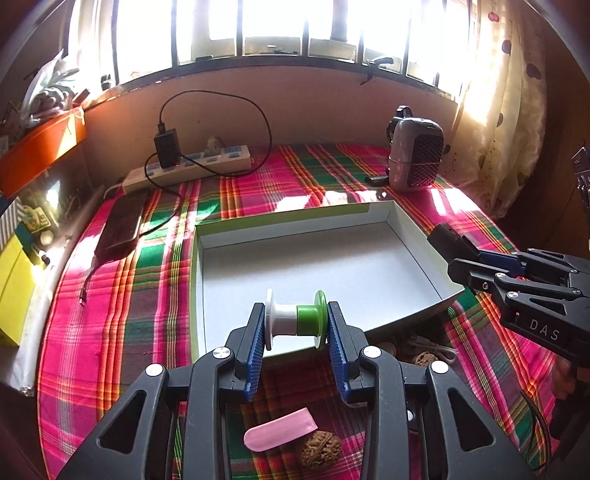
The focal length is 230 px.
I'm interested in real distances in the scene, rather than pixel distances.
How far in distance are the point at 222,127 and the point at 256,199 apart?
24.6 centimetres

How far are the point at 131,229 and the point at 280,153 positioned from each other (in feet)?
1.100

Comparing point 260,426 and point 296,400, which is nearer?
point 260,426

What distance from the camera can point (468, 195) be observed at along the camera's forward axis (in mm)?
609

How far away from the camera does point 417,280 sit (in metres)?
0.223

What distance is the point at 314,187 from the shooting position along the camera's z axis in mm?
352

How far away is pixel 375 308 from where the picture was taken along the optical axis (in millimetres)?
200

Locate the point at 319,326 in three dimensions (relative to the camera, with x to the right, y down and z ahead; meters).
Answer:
(0.012, 0.037, 0.106)

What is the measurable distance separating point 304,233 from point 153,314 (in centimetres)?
18.7

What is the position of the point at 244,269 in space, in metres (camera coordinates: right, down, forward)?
(-0.051, 0.019, 0.226)

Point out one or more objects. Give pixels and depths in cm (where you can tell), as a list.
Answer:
- grey mesh-front speaker (417,159)
- dark phone (122,229): 25.0 cm
- white-and-green spool (297,319): 10.6 cm
- shallow white box (413,236): 24.2 cm
- walnut (321,449)

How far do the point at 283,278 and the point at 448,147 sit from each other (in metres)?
0.765

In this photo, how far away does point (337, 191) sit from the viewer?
34.3 cm

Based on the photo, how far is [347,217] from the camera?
0.267 meters

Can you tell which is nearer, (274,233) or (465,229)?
(274,233)

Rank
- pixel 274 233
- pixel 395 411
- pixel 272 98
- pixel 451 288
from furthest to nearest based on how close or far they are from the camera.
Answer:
1. pixel 272 98
2. pixel 274 233
3. pixel 451 288
4. pixel 395 411

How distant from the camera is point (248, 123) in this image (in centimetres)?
43.6

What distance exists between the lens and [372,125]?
1.658 feet
